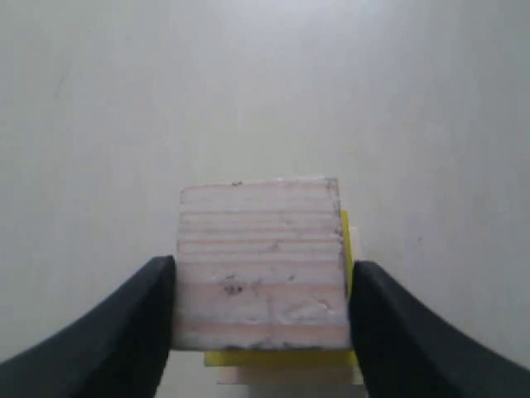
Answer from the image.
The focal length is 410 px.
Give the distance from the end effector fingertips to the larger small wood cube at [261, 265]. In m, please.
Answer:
Approximately 0.010 m
